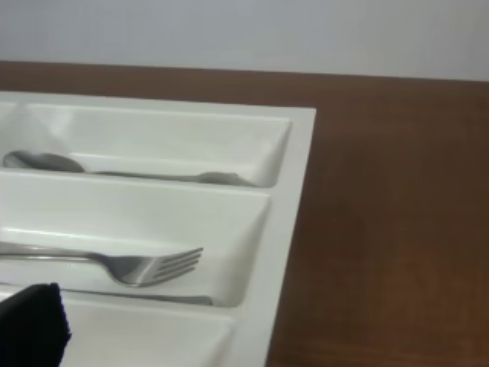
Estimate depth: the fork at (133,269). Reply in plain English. The range from the camera to the fork at (133,269) is 13.0 inches.
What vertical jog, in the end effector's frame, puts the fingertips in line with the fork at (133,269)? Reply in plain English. In the gripper's own frame, the vertical correction needed to align with the fork at (133,269) is 6.0 inches down.
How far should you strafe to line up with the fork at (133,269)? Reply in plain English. With respect to the gripper tips, the lateral displacement of the fork at (133,269) is 4.3 inches left.
